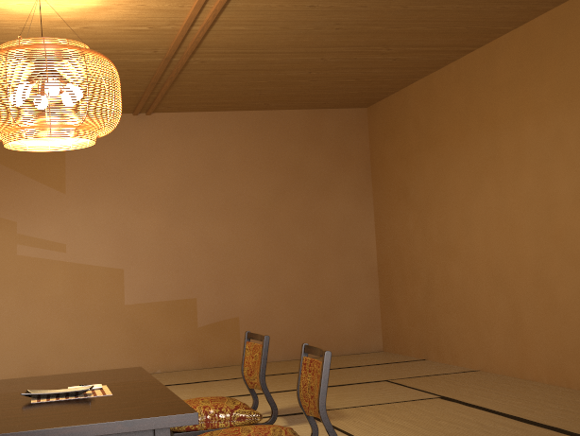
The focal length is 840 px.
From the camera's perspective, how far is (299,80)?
23.7 ft

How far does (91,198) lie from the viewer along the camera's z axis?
787cm

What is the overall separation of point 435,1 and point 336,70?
172 centimetres

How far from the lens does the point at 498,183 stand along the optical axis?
6415 mm

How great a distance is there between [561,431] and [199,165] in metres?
4.78

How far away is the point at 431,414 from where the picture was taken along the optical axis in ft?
16.4

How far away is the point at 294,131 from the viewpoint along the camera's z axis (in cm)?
851

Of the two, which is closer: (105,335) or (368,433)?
(368,433)

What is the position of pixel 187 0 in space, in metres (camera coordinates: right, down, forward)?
(-0.59, -1.24, 4.89)

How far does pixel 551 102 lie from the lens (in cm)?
576

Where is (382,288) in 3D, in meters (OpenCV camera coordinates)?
(0.94, 0.72, 8.57)

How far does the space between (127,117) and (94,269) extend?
148 centimetres

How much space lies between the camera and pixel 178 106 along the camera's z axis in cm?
789

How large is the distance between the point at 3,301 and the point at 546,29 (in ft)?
16.7

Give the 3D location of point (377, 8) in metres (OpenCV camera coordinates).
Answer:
(0.54, -1.29, 5.36)

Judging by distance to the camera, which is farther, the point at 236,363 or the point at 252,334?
the point at 236,363

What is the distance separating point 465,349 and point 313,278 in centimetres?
197

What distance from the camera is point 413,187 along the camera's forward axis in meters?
7.80

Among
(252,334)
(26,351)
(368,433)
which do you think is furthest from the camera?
(26,351)

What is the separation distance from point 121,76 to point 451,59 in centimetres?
262

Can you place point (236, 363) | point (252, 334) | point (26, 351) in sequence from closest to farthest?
point (252, 334) < point (26, 351) < point (236, 363)

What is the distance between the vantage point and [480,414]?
16.1ft
